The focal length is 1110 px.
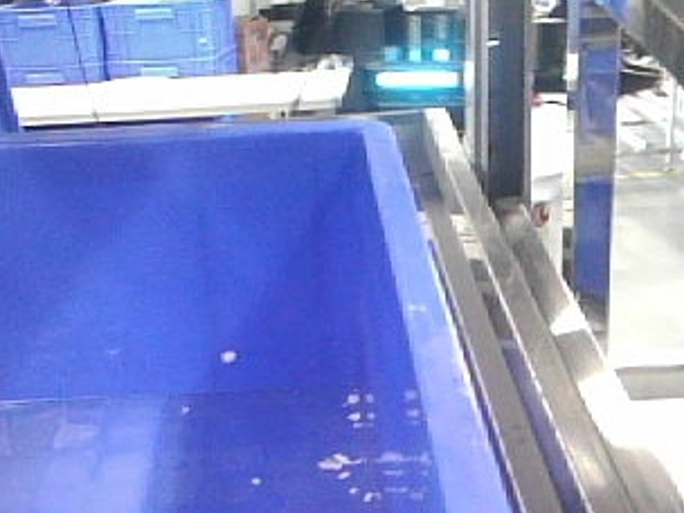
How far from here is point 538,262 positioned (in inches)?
34.11

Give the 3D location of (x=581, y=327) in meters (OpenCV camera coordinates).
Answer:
(0.162, 0.048, 0.758)

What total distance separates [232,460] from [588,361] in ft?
0.793

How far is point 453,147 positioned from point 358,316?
1.369 feet

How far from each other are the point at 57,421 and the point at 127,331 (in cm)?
6.8

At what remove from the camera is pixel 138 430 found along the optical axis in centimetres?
64.8

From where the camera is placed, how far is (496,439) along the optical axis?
2.133 feet

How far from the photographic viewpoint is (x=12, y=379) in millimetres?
676

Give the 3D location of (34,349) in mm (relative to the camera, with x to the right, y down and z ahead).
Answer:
(-186, 56, 671)

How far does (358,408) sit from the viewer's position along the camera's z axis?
2.172ft

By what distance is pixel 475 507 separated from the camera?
0.310 meters

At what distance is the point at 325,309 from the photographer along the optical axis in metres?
0.672

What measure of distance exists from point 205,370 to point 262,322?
0.047 m

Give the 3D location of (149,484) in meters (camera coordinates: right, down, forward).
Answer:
(-0.105, 0.125, 0.601)

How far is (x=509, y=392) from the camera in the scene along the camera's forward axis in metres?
0.694

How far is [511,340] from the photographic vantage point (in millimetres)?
756

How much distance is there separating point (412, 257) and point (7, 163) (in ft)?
0.912

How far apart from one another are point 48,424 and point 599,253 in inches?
19.53
